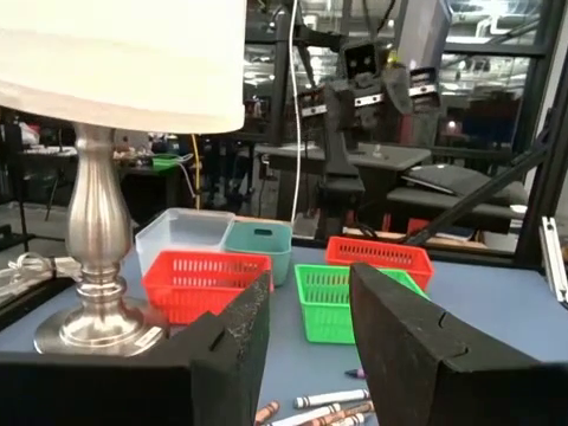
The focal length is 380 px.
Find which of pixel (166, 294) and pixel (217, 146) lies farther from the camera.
From the camera's viewpoint, the farther of pixel (166, 294) and pixel (217, 146) is pixel (217, 146).
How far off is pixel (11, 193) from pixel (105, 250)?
The real-world distance between pixel (105, 250) and pixel (11, 193) is approximately 284.2 centimeters.
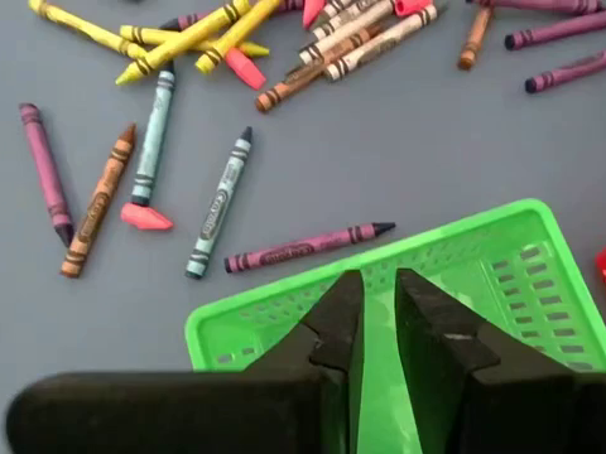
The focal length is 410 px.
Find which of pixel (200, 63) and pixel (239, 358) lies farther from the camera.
From the camera's viewpoint, the farther of pixel (200, 63) and pixel (239, 358) is pixel (200, 63).
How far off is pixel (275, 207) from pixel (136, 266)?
The real-world distance between pixel (136, 266) and pixel (275, 207) is approximately 8.1 centimeters.
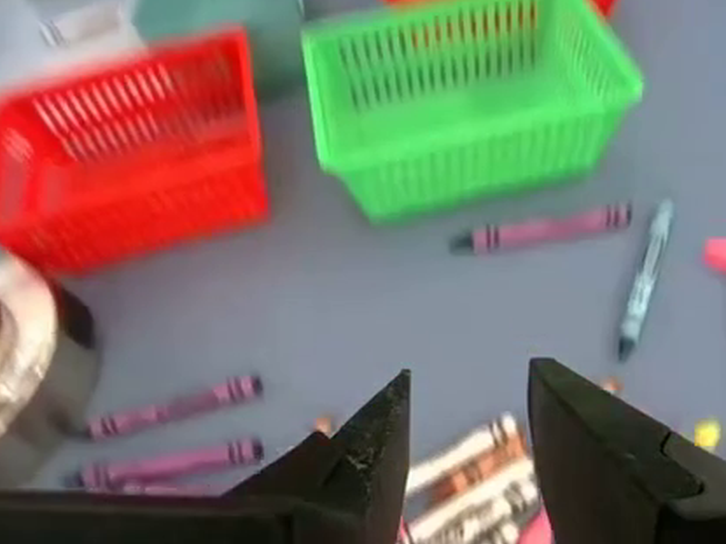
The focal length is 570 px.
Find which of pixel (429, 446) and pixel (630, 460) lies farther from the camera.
From the camera's viewpoint, the farther of pixel (429, 446) and pixel (630, 460) is pixel (429, 446).
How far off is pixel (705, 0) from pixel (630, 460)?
The real-world distance between pixel (630, 460) and pixel (705, 0) is approximately 40.2 centimeters.
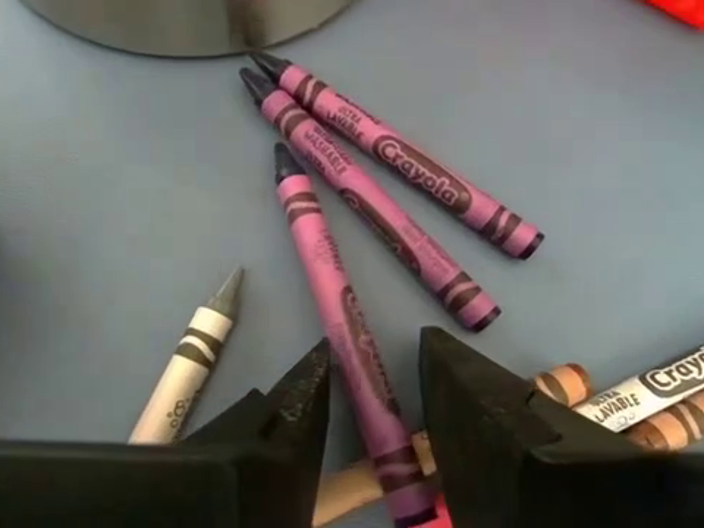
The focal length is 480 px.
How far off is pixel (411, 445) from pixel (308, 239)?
The real-world distance between pixel (308, 239) and pixel (411, 445) is approximately 4.9 centimeters.
